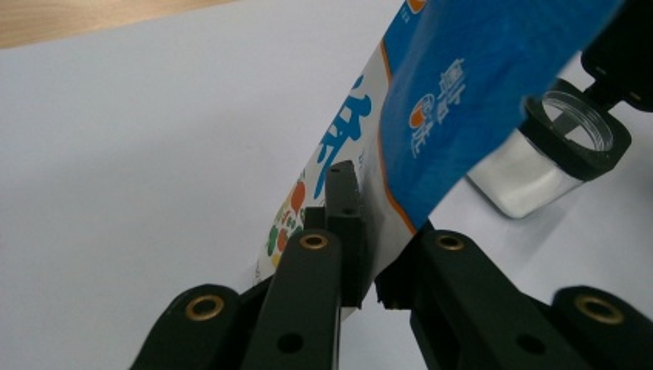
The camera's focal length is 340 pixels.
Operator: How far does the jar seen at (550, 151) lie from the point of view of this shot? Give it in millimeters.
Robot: ~222 millimeters
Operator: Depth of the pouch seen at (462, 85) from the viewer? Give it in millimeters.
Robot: ~62 millimeters
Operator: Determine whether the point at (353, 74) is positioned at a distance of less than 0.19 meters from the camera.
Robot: No
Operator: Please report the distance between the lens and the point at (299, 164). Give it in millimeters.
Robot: ~252 millimeters
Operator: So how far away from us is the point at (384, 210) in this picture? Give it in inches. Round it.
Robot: ~3 inches
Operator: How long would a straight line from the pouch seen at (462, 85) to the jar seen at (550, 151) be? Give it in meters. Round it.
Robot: ~0.20 meters
